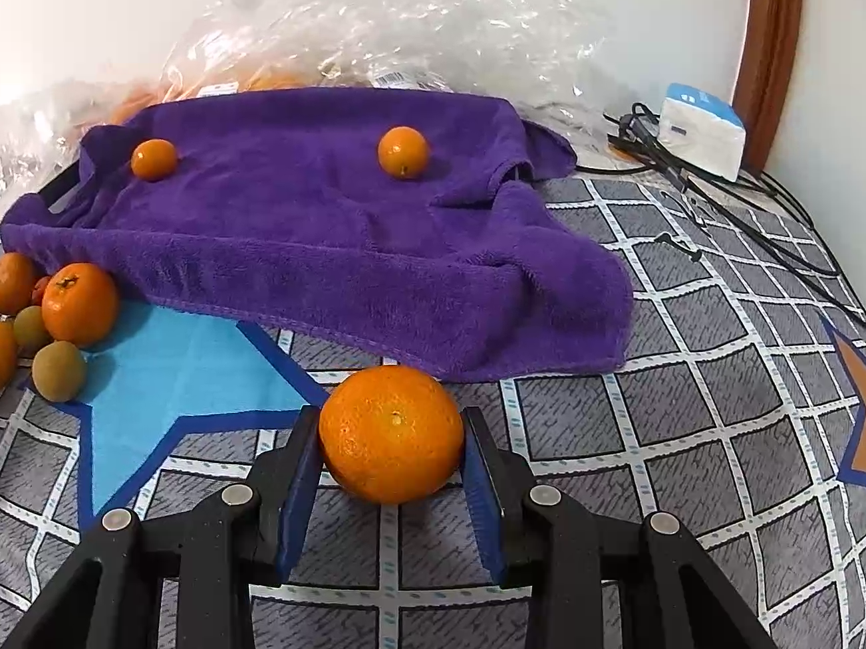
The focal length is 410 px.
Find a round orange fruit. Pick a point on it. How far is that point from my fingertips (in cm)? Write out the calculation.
Where the fingertips would meet: pixel (394, 425), depth ≈ 12.9 cm
Round orange fruit: pixel (392, 432), depth ≈ 9.6 cm
Forward = object depth - fingertip depth = 9.6 - 12.9 = -3.3 cm
Right of the fingertips ≈ -0.1 cm
Down from the fingertips ≈ -0.8 cm
Straight-line distance = sqrt(forward^2 + right^2 + down^2) = sqrt((-3.3)^2 + (-0.1)^2 + (-0.8)^2) = 3.4 cm
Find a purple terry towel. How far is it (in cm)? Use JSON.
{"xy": [277, 222], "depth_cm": 21.1}
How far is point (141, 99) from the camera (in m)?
0.345
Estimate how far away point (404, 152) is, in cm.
22.2
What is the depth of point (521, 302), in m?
0.134
